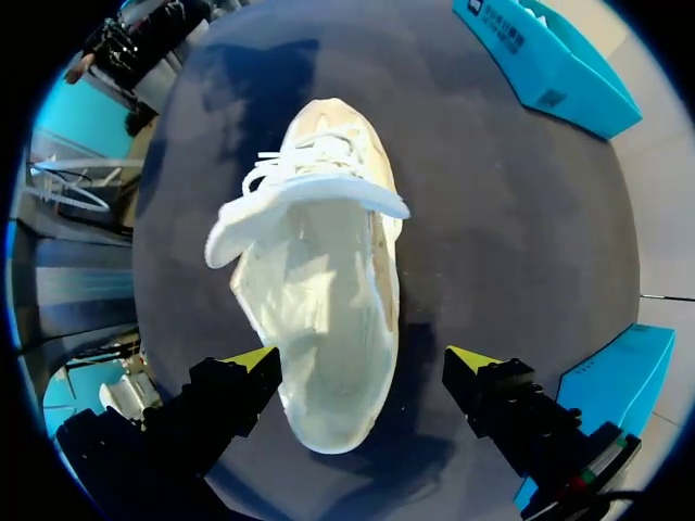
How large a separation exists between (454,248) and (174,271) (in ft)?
1.125

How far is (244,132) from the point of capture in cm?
22.8

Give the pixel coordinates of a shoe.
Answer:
(342, 282)

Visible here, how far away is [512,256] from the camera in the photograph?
0.711 feet

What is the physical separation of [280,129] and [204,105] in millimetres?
184

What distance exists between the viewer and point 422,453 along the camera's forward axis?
21.3cm

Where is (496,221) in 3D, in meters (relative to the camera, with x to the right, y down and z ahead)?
(0.148, -0.050, 0.218)

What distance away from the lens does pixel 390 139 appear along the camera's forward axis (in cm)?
22.3

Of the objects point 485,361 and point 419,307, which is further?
point 419,307

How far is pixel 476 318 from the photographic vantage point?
21.6 cm

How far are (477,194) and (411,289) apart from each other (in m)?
0.127

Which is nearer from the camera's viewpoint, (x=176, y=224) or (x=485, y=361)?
(x=485, y=361)

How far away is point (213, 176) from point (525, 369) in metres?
0.335

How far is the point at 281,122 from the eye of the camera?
0.744 ft

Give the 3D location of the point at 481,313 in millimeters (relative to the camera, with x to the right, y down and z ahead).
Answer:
(126, 49, 216)

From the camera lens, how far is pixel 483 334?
216 millimetres

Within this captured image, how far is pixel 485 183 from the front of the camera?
0.719 ft

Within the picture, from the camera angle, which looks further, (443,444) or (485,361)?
(443,444)
